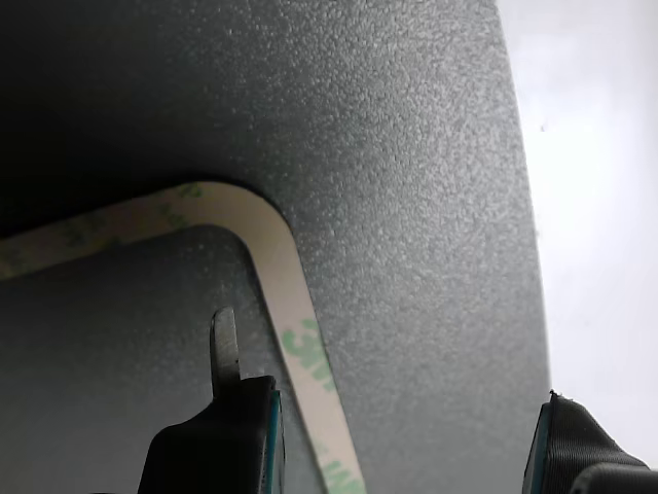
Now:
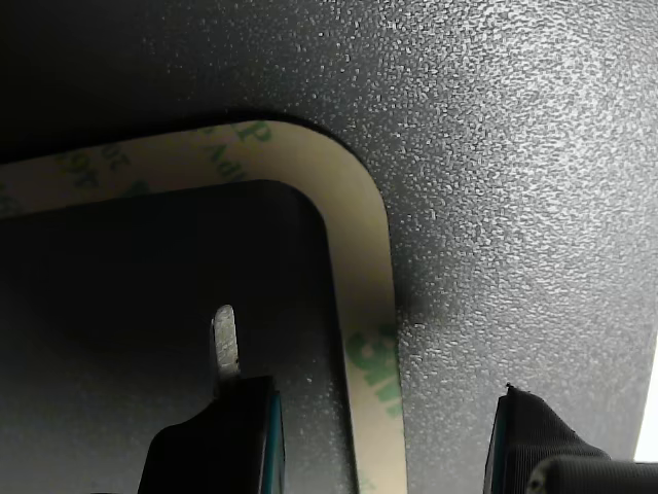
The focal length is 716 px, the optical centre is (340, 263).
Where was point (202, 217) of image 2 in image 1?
[162, 257]
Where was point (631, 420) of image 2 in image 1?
[539, 376]
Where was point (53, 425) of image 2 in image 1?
[73, 431]
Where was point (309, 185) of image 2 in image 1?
[235, 224]
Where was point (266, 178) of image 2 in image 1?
[204, 223]
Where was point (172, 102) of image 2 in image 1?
[128, 176]
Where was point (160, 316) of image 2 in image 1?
[143, 334]
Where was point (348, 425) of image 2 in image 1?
[298, 402]
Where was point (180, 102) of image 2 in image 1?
[134, 176]
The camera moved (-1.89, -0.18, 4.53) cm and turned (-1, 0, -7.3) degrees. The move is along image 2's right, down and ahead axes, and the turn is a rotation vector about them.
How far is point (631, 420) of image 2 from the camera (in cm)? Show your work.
In image 1: (539, 376)
Lens distortion: too large to triangulate
Depth by eye ~ 16.4 cm
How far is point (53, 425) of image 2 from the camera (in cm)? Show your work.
In image 1: (73, 431)
Lens distortion: too large to triangulate
Depth by eye ~ 15.3 cm
